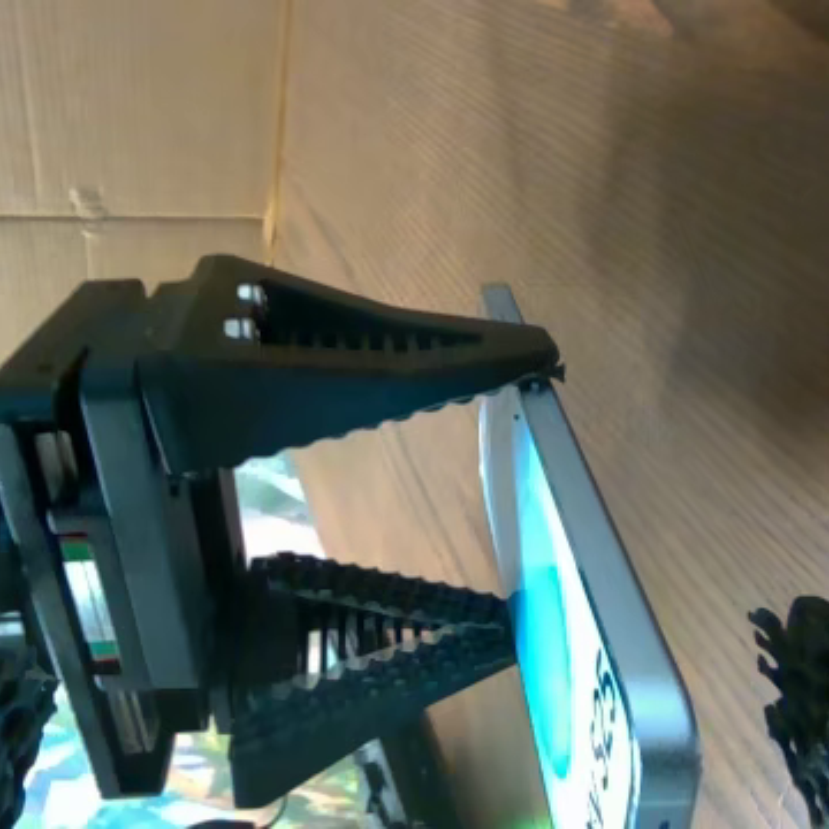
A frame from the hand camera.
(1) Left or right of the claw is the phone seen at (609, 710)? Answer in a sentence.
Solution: I'd say right.
